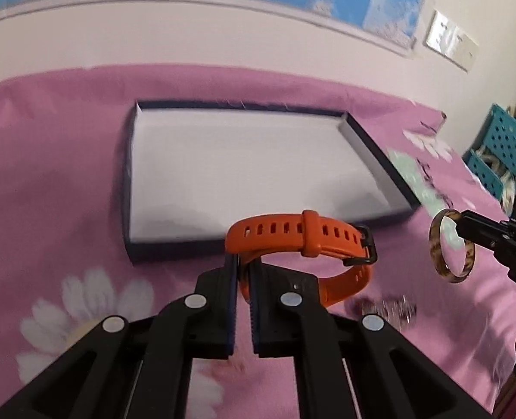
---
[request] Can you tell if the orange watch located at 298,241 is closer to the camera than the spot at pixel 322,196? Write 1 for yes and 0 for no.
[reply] 1
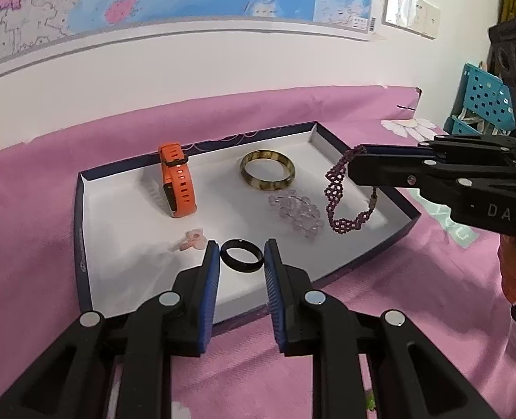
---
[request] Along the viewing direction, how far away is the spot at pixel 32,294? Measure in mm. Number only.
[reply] 156
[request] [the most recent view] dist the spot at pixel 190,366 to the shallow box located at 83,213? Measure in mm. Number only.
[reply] 162
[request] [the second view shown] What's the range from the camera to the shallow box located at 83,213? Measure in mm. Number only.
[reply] 206
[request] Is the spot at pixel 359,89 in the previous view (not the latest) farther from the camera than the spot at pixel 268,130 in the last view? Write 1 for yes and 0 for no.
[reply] 1
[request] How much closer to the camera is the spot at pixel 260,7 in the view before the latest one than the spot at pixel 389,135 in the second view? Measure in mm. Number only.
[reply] 106
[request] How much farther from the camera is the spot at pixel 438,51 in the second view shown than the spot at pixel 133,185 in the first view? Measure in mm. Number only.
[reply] 293
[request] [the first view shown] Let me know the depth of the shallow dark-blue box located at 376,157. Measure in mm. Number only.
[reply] 323
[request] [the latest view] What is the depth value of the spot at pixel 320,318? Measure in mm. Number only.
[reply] 75
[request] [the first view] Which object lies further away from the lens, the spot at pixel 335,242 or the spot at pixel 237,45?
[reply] spot at pixel 237,45
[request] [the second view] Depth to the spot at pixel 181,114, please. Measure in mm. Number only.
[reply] 315
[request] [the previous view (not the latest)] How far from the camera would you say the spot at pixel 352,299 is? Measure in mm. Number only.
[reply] 204
